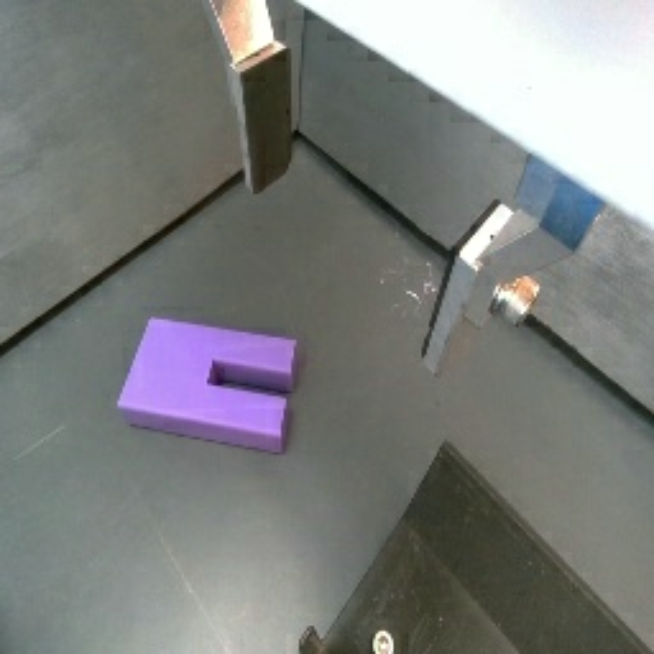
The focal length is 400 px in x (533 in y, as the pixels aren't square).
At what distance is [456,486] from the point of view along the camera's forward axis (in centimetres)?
20.5

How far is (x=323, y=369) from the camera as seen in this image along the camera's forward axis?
274 millimetres

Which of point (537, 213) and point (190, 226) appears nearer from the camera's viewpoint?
point (537, 213)

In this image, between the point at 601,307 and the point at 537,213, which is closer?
the point at 537,213

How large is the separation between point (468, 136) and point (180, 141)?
0.759 ft

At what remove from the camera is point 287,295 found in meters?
0.304

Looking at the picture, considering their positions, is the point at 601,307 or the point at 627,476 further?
the point at 601,307

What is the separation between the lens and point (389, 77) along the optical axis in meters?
0.341

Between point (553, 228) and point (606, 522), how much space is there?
7.80 inches

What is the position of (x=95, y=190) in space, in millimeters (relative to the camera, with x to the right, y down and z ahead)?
(-168, -79, 298)

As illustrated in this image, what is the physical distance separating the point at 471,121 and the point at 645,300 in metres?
0.150

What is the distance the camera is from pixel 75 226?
0.961 ft

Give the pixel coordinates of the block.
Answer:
(172, 376)

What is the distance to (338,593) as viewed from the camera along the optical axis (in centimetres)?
21.0

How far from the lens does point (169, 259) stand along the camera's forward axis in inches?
12.62

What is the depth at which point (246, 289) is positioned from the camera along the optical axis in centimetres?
30.6

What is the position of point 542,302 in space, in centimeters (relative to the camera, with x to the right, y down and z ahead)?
(15.7, -1.4, 28.0)

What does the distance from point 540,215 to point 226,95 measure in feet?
1.031
